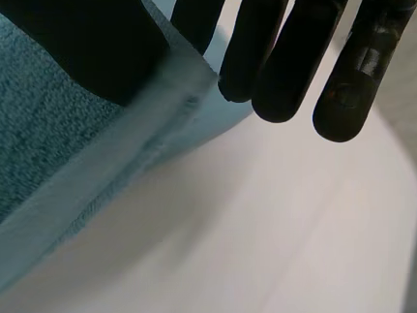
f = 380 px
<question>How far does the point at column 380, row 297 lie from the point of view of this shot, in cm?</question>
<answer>35.3 centimetres</answer>
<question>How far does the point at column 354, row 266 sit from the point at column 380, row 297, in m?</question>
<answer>0.046 metres</answer>
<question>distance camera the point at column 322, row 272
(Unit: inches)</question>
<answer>12.0 inches</answer>
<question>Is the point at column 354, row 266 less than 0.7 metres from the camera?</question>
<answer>Yes</answer>
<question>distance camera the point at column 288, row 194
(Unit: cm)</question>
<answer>31.3 centimetres</answer>
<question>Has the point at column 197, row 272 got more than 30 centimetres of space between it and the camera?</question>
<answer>No</answer>
